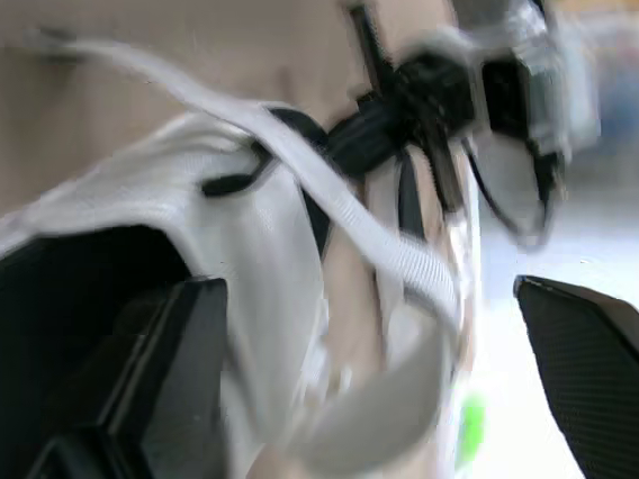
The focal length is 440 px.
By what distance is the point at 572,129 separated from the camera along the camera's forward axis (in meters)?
0.188

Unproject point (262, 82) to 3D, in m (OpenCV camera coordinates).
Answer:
(-0.030, -0.082, 0.234)

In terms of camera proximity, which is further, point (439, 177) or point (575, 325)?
point (439, 177)

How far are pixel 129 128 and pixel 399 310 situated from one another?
293 millimetres

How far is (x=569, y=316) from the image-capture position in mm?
80

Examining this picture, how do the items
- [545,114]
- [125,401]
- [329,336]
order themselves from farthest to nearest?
[329,336], [545,114], [125,401]

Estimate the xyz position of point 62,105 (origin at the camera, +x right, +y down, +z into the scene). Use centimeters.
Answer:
(-7.7, -4.0, 13.4)

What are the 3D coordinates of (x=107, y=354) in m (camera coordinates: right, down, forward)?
(-0.031, 0.017, 0.064)

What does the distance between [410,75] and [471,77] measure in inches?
1.18

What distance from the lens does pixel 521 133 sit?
0.200 m

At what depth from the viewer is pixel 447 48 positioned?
0.226 m

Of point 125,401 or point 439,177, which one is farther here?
point 439,177

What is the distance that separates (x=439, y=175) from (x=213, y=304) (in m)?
0.169

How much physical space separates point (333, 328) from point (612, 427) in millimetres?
246

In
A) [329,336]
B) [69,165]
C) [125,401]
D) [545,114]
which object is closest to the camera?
[125,401]

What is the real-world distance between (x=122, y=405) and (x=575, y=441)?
0.246 ft

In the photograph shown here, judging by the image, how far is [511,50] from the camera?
192mm

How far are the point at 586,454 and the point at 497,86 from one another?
0.175 meters

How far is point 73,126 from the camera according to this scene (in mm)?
136

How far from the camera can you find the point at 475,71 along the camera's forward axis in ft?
0.699

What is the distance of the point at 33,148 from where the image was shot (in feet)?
0.415

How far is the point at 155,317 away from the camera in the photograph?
0.235 ft

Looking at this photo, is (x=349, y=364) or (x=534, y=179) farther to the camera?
(x=349, y=364)
